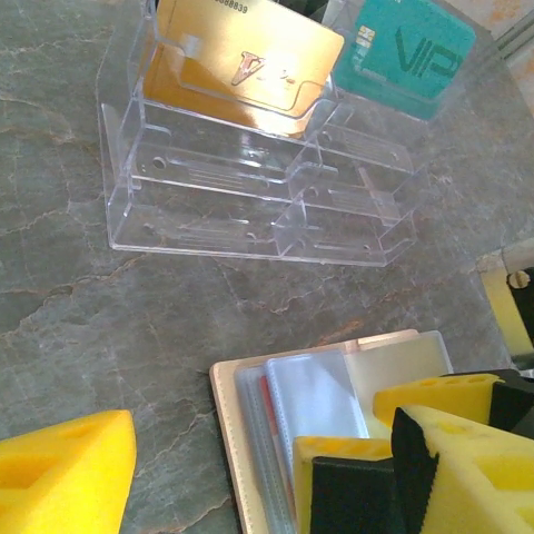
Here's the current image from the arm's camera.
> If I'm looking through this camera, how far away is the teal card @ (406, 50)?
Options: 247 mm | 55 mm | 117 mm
247 mm
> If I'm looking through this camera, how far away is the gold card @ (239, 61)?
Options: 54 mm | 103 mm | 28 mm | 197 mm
197 mm
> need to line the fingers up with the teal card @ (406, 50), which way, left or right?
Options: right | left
right
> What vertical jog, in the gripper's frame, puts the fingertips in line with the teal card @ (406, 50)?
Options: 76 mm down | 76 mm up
76 mm up
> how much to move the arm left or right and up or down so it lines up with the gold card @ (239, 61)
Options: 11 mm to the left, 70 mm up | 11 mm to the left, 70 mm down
11 mm to the left, 70 mm up
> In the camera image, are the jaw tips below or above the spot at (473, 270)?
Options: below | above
below
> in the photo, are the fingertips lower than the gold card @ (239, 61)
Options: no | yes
yes
